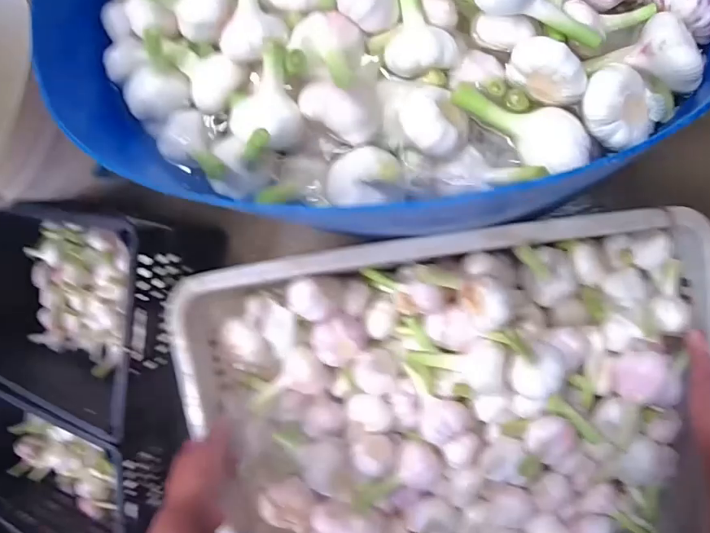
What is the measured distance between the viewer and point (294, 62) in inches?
13.72

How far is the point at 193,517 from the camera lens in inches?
14.69

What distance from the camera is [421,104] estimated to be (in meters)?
0.345

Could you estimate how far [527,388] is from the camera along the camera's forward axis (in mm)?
414

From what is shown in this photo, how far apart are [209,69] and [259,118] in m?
0.078

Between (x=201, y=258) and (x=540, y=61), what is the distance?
60.8 centimetres

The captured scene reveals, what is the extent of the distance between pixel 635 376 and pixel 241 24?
459mm

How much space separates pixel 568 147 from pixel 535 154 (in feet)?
0.084

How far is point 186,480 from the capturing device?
1.351ft

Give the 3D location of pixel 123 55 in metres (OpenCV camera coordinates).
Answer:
(-0.214, -0.205, 0.407)

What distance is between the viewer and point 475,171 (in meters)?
0.364

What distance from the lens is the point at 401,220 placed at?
36.2cm

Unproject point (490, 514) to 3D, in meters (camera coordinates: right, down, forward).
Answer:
(0.147, 0.256, 0.466)

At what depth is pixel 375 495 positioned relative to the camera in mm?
480

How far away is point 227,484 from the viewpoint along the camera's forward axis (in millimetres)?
498

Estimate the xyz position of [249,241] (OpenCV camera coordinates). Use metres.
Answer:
(-0.164, -0.040, 0.770)
